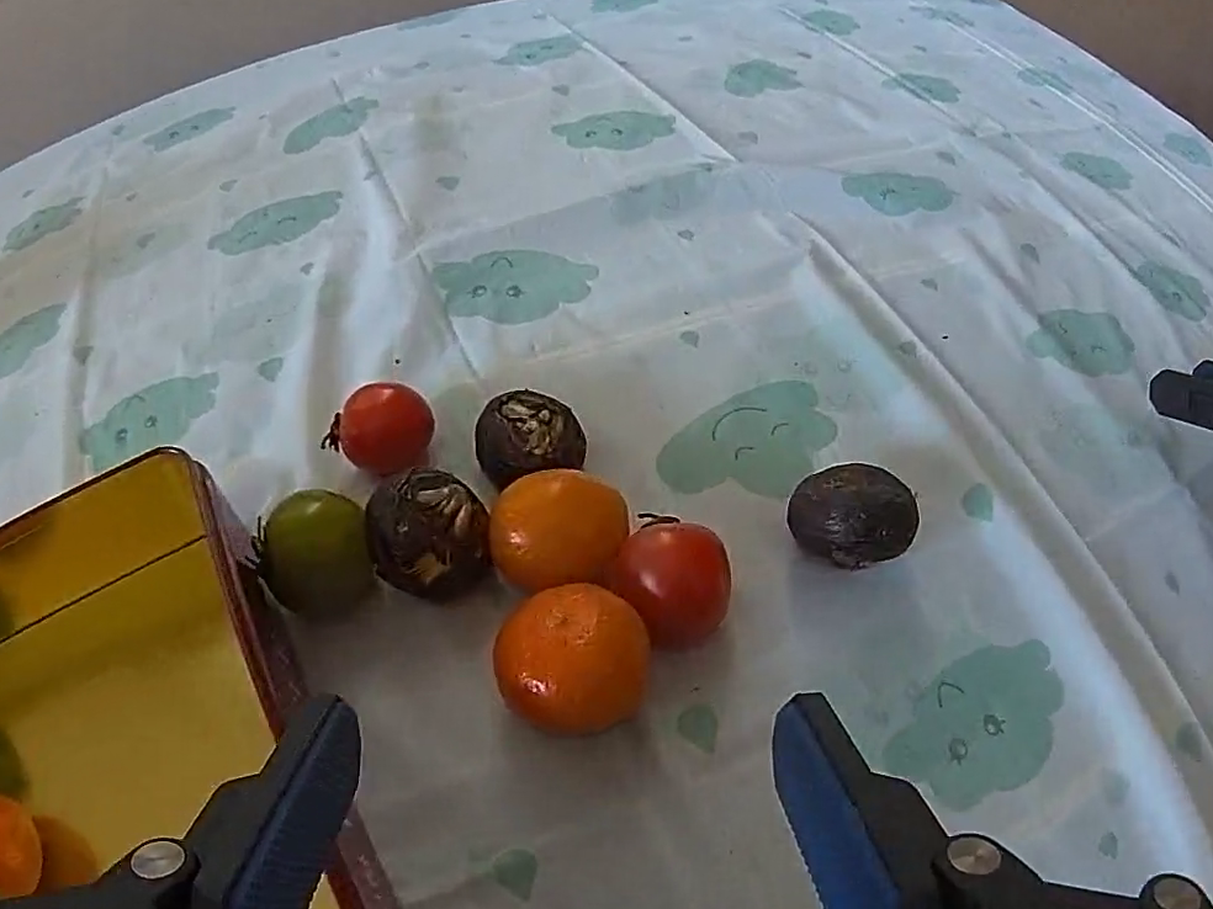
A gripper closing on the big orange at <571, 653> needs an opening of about 39 mm.
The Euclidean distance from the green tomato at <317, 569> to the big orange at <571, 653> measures 78 mm.
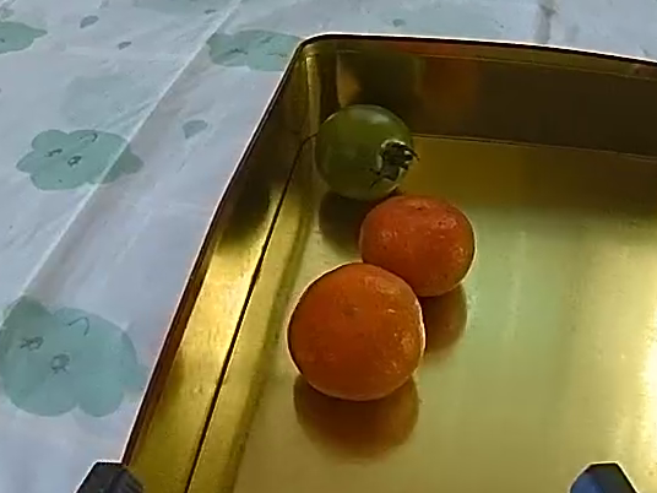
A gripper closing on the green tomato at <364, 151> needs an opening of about 36 mm.
